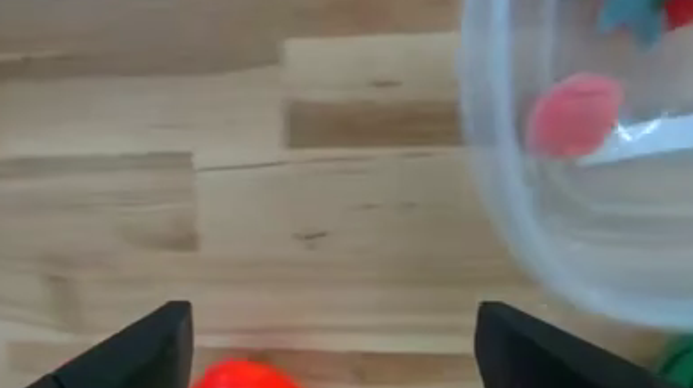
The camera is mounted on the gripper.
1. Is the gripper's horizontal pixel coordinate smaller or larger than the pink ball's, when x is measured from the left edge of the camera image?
smaller
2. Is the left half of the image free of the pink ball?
yes
